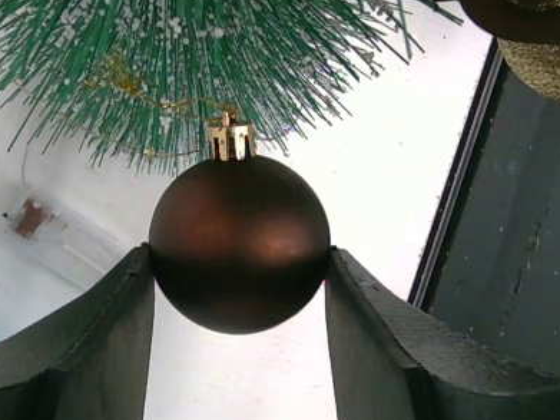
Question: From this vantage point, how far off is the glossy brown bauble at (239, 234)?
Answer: About 13.7 cm

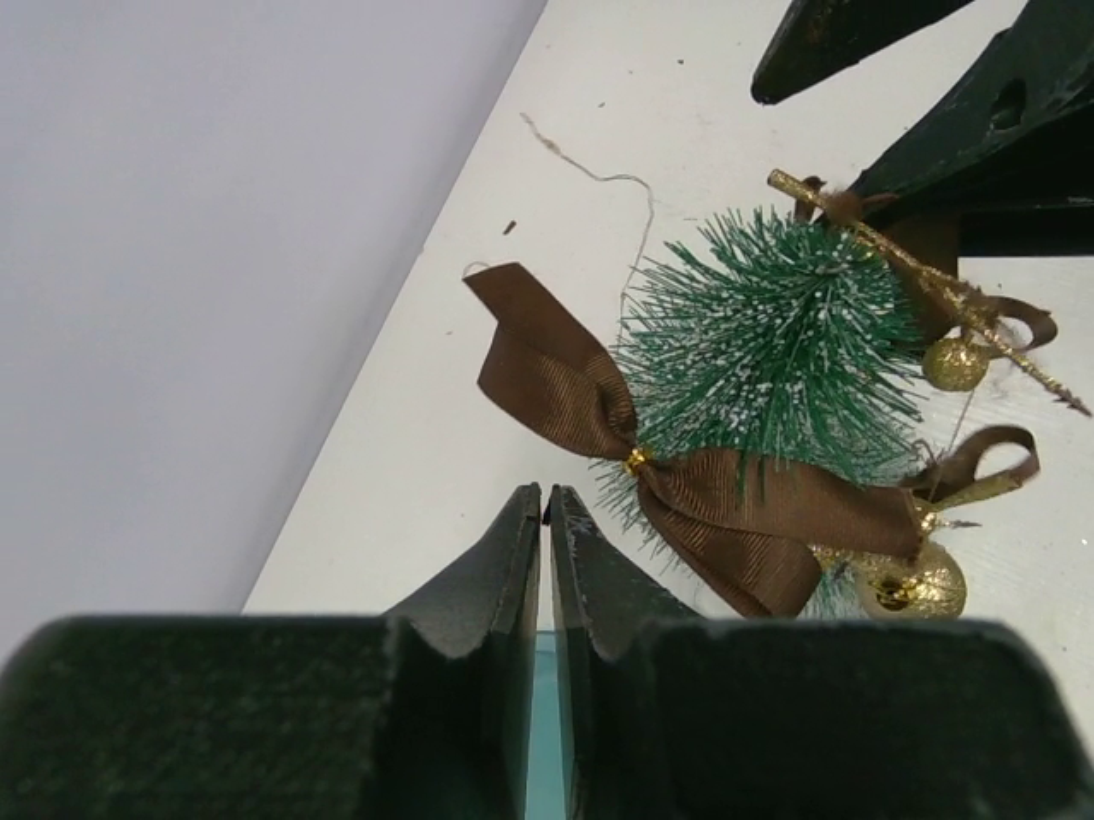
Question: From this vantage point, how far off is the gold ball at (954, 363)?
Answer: About 16.6 cm

